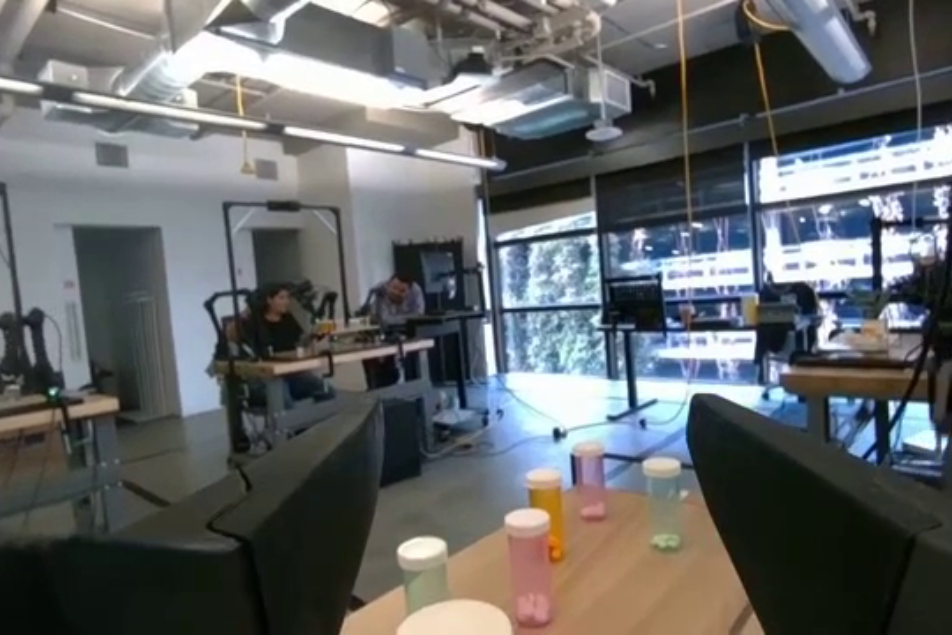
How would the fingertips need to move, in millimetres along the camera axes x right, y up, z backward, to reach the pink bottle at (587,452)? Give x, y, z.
(79, -90, -369)
